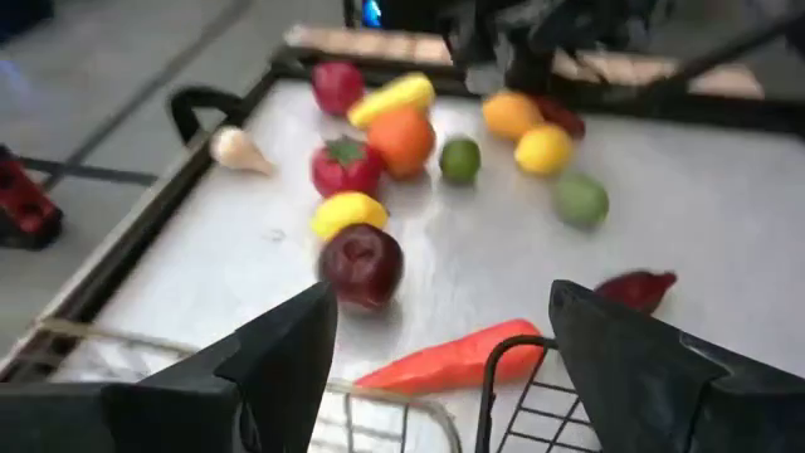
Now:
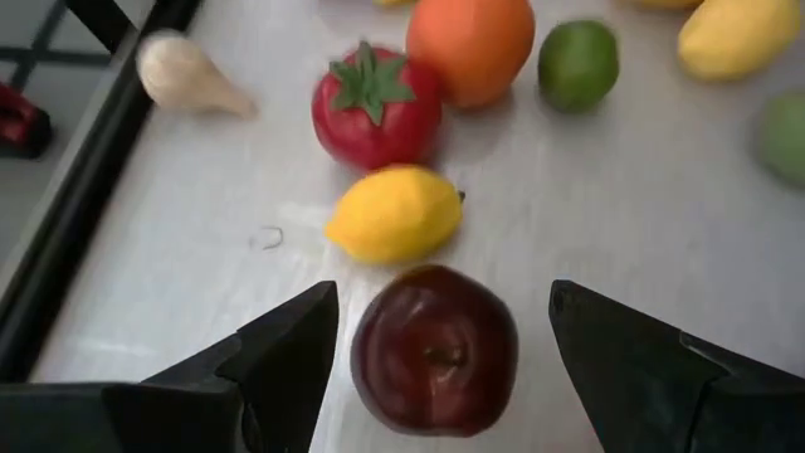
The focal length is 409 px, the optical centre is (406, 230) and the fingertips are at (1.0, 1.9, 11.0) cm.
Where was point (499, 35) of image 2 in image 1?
[415, 139]
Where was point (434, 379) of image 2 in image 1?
[356, 262]
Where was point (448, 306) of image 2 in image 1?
[368, 233]
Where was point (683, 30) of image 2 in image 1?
[516, 149]
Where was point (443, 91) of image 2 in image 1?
[384, 165]
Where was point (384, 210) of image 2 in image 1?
[342, 210]
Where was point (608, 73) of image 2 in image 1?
[473, 163]
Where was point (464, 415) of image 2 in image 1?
[370, 280]
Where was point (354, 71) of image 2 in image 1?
[336, 145]
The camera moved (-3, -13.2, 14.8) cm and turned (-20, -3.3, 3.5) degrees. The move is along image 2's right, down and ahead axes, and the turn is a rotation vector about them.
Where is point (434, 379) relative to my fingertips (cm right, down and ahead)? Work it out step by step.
Match in image 1: (356, 262)
Lens distortion: small
Without the rotation = (356, 262) rotated by (20, 3.3, -3.5) degrees = (376, 119)
Shift in y = 119 - 379 = -260 px
Pixels from centre = 119 - 230 = -111 px
Depth = (focal length × move down - pixels from centre × move ahead) / shift = (409 × (-13.2) - (-111) × 14.8) / (-260) = (-5398.8 - (-1642.8)) / (-260) = -3756 / (-260) = 14.4 cm
Right of the camera = (x - centre x) × depth / focal length = (434 - 406) × 14.4 / 409 = 1.0 cm
Down from the camera = (y - centre y) × depth / focal length = (379 - 230) × 14.4 / 409 = 5.2 cm
Offset = (right, down, depth) - fingertips = (1.0, 5.2, 14.4) - (1.0, 1.9, 11.0) = (0.0, 3.3, 3.4) cm
Between the fingers? no
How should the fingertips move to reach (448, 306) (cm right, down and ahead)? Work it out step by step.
Match in image 1: (368, 233)
Lens distortion: small
Without the rotation = (368, 233) rotated by (20, 3.3, -3.5) degrees = (386, 87)
Shift in y = 87 - 306 = -219 px
Pixels from centre = 87 - 230 = -143 px
Depth = (focal length × move down - pixels from centre × move ahead) / shift = (409 × (-13.2) - (-143) × 14.8) / (-219) = (-5398.8 - (-2116.4)) / (-219) = -3282.4 / (-219) = 15.0 cm
Right of the camera = (x - centre x) × depth / focal length = (448 - 406) × 15.0 / 409 = 1.5 cm
Down from the camera = (y - centre y) × depth / focal length = (306 - 230) × 15.0 / 409 = 2.8 cm
Offset = (right, down, depth) - fingertips = (1.5, 2.8, 15.0) - (1.0, 1.9, 11.0) = (0.5, 0.9, 4.0) cm
Between the fingers? no
